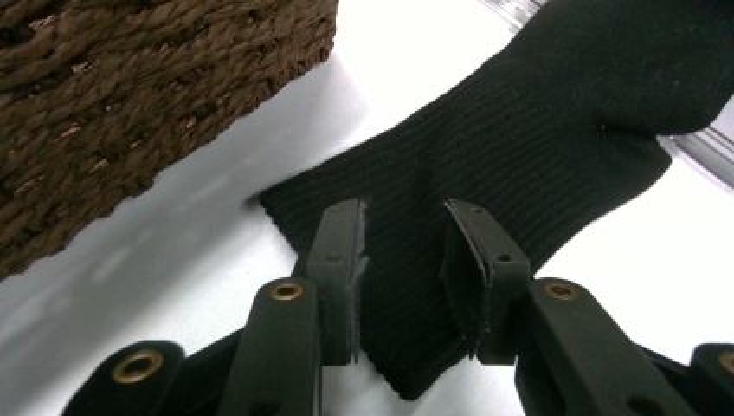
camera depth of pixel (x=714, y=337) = 0.122 m
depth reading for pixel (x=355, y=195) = 0.106 m
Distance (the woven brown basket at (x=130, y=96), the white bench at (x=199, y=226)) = 0.040 m
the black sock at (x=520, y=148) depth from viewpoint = 0.126 m
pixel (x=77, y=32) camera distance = 0.071 m
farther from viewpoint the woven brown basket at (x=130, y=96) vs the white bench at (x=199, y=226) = the white bench
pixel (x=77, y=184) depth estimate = 0.093 m
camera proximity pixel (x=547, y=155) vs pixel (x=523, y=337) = pixel (x=523, y=337)
